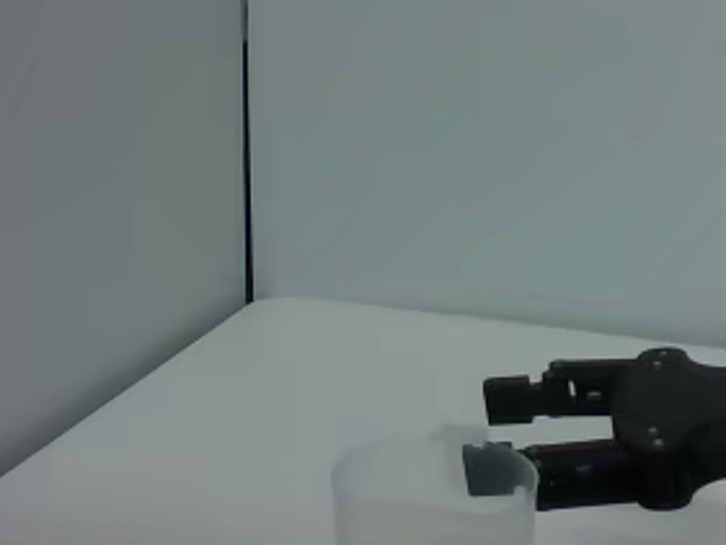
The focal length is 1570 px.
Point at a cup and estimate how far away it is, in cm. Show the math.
Position in the image: (432, 502)
Edges: (331, 486), (534, 501)
Span in the image = sqrt((534 - 331)^2 + (501 - 486)^2) = 204 px
Physical span: about 7.5 cm
Distance = focal length * physical span / span in the image = 1570 * 7.5 / 204 = 57.7 cm
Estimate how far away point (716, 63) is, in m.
0.81
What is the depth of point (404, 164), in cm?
89.9
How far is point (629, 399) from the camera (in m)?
0.54
